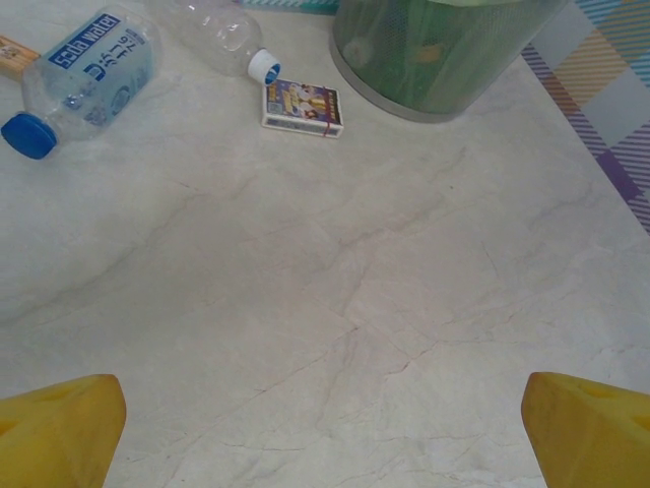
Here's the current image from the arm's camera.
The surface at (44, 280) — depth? around 29.0 centimetres
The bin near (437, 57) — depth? around 41.8 centimetres
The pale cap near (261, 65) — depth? around 40.2 centimetres
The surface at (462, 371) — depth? around 36.2 centimetres
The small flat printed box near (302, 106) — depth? around 42.7 centimetres
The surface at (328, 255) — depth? around 37.5 centimetres
